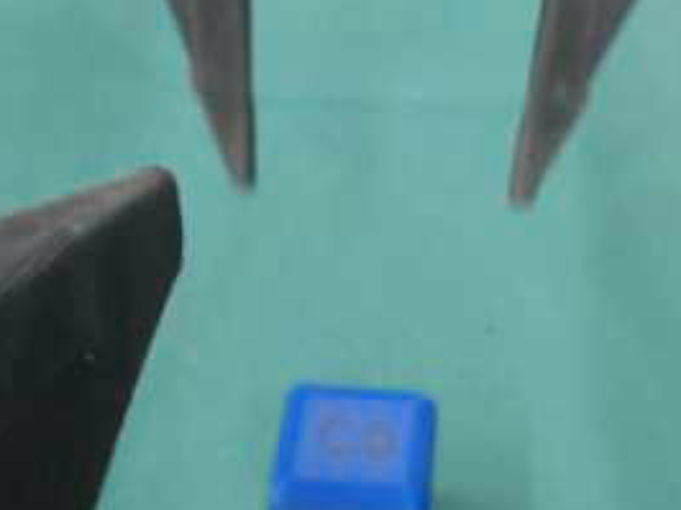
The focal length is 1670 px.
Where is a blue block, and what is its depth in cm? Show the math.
Location: (349, 495)
Edges: (273, 483), (429, 496)
Size in the image = √((429 − 273)² + (496 − 483)²) = 157 px
True size ≈ 3.8 cm
Distance = focal length × true size / size in the image = 1670 × 3.8 / 157 = 40.4 cm
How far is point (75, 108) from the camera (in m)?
0.558
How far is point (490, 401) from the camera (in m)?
0.482
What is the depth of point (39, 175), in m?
0.531
